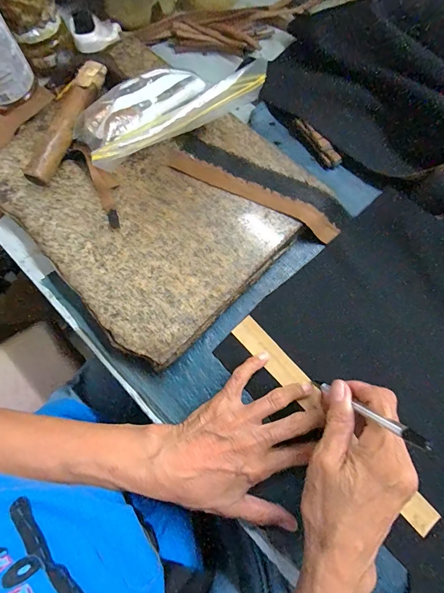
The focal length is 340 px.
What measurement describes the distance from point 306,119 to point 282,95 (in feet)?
0.139

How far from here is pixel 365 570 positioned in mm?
229

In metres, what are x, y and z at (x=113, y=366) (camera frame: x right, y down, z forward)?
(-0.107, 0.069, 0.336)

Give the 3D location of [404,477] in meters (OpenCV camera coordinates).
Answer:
(0.120, 0.119, 0.223)

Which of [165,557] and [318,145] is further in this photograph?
[318,145]

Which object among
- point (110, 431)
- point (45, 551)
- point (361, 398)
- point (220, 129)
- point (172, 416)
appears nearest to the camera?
point (45, 551)

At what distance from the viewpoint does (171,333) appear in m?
0.319

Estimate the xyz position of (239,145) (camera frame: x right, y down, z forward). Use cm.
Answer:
(1.9, -16.6, 37.5)

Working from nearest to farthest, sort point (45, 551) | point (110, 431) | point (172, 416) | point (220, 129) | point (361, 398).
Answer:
point (45, 551)
point (361, 398)
point (110, 431)
point (172, 416)
point (220, 129)

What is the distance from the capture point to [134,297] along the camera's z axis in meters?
0.329

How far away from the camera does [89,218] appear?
354mm

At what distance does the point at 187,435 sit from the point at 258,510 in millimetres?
88

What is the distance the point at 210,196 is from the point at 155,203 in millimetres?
59

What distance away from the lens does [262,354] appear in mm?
333

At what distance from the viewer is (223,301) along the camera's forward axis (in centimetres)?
32.8

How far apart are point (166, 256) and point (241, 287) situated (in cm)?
8.1

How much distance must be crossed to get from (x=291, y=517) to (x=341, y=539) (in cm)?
7.3

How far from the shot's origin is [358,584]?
0.229 metres

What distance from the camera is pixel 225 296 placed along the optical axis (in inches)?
12.90

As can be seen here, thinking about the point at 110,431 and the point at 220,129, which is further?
the point at 220,129

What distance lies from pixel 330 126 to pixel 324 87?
48 millimetres

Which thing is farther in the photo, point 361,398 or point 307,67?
point 307,67

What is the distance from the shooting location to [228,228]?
1.146 ft
